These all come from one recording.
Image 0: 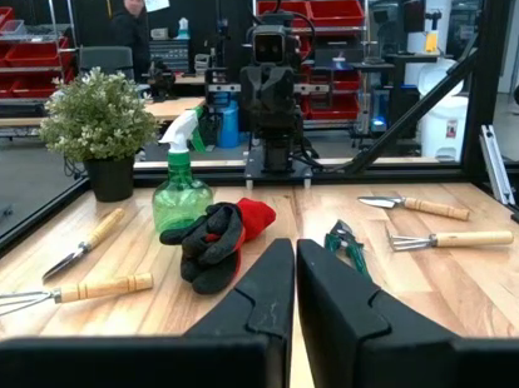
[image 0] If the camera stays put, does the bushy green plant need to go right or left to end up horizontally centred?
Right

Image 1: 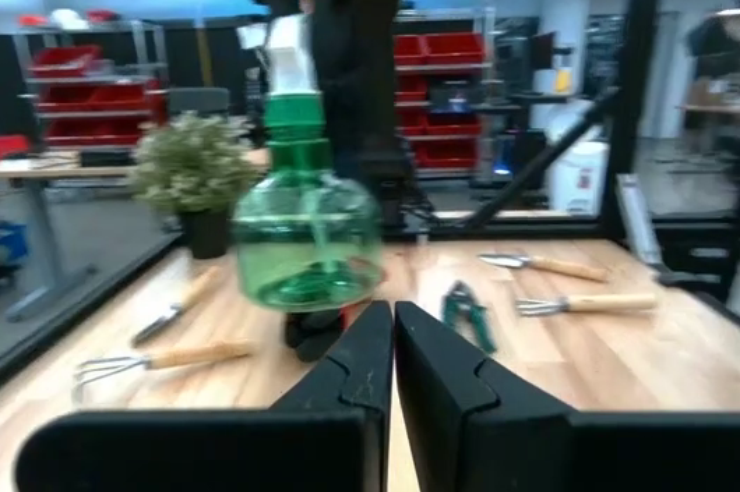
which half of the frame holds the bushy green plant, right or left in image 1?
Left

